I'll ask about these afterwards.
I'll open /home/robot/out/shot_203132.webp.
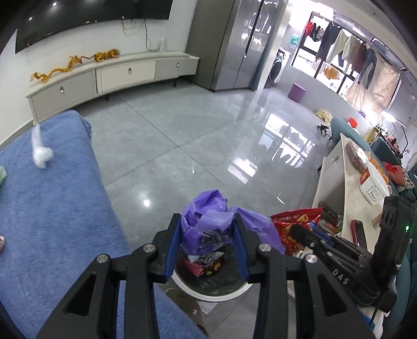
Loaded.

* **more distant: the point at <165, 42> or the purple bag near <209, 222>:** the point at <165, 42>
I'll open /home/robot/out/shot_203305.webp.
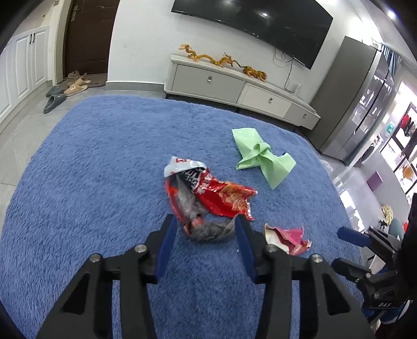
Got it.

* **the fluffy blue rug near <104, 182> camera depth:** 15 centimetres
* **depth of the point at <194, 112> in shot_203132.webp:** 130 centimetres
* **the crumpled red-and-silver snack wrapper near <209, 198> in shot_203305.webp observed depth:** 16 centimetres
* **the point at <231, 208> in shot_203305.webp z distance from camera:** 17 centimetres
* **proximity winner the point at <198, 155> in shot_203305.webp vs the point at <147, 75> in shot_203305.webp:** the point at <198, 155> in shot_203305.webp
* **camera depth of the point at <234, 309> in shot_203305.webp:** 11 centimetres
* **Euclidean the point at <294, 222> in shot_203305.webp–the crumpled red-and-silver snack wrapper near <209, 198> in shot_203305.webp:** 13 centimetres
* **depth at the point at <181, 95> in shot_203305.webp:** 126 centimetres
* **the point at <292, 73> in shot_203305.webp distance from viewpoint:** 136 centimetres
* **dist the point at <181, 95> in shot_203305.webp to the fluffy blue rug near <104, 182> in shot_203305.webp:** 132 centimetres
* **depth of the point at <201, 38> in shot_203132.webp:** 136 centimetres
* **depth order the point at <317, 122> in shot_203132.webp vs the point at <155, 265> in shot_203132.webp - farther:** the point at <317, 122> in shot_203132.webp
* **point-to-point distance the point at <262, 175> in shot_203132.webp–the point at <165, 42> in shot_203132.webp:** 175 centimetres
